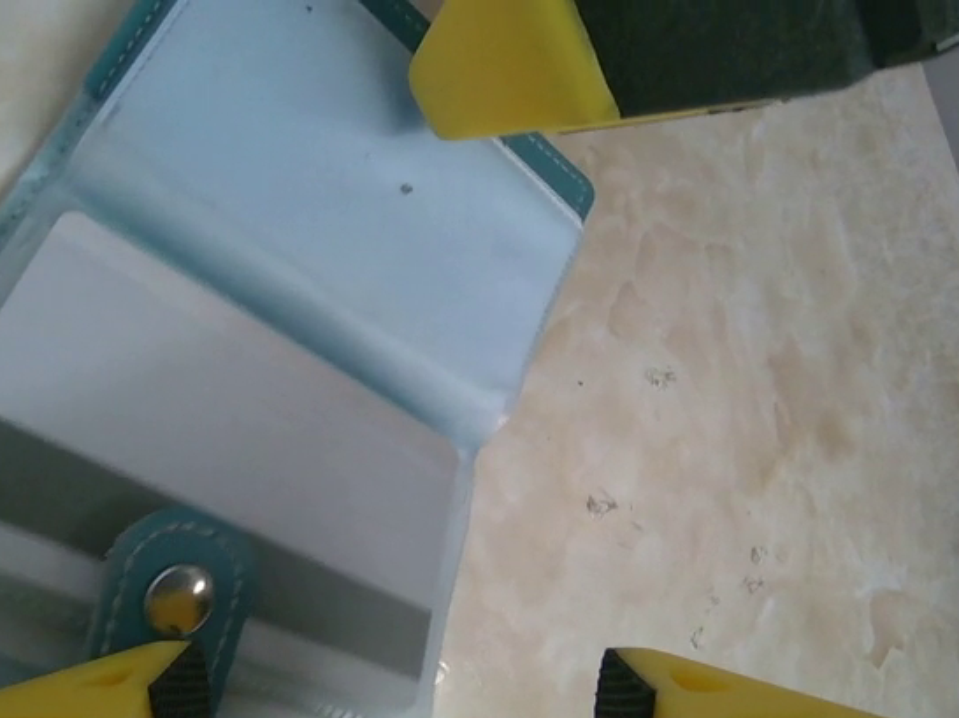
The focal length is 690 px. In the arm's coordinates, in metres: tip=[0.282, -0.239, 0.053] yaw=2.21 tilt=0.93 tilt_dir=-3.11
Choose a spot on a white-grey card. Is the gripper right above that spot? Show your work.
White-grey card: at (199, 422)
Where the gripper would land: (321, 669)
Error right in the picture ≈ -0.023 m
Error up in the picture ≈ 0.037 m
Picture right, in the arm's axes = (cos(yaw), sin(yaw)) = (cos(2.21), sin(2.21)) = (-0.597, 0.803)
Picture up, in the arm's axes = (-sin(yaw), cos(yaw)) = (-0.803, -0.597)
Move = error right * picture right + error up * picture up = -0.023 * (-0.597, 0.803) + 0.037 * (-0.803, -0.597) = (-0.016, -0.041) m
Target = tip + move = (0.282, -0.239) + (-0.016, -0.041) = (0.266, -0.280) m
Length of the move = sqrt((-0.016)^2 + (-0.041)^2) = 0.044 m
Lined up (within 0.02 m)? 0.044 >= 0.02, so no
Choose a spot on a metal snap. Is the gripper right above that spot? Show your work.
Metal snap: at (178, 599)
Where the gripper would land: (321, 669)
Error right in the picture ≈ -0.026 m
Error up in the picture ≈ 0.010 m
Picture right, in the arm's axes = (cos(yaw), sin(yaw)) = (cos(2.21), sin(2.21)) = (-0.597, 0.803)
Picture up, in the arm's axes = (-sin(yaw), cos(yaw)) = (-0.803, -0.597)
Move = error right * picture right + error up * picture up = -0.026 * (-0.597, 0.803) + 0.010 * (-0.803, -0.597) = (0.007, -0.027) m
Target = tip + move = (0.282, -0.239) + (0.007, -0.027) = (0.289, -0.266) m
Length of the move = sqrt(0.007^2 + (-0.027)^2) = 0.028 m
Lined up (within 0.02 m)? 0.028 >= 0.02, so no
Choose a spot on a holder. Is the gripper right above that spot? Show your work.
Holder: at (322, 211)
Where the gripper would land: (321, 669)
Error right in the picture ≈ -0.004 m
Error up in the picture ≈ 0.082 m
Picture right, in the arm's axes = (cos(yaw), sin(yaw)) = (cos(2.21), sin(2.21)) = (-0.597, 0.803)
Picture up, in the arm's axes = (-sin(yaw), cos(yaw)) = (-0.803, -0.597)
Move = error right * picture right + error up * picture up = -0.004 * (-0.597, 0.803) + 0.082 * (-0.803, -0.597) = (-0.063, -0.052) m
Target = tip + move = (0.282, -0.239) + (-0.063, -0.052) = (0.219, -0.291) m
Length of the move = sqrt((-0.063)^2 + (-0.052)^2) = 0.082 m
Lined up (within 0.02 m)? 0.082 >= 0.02, so no
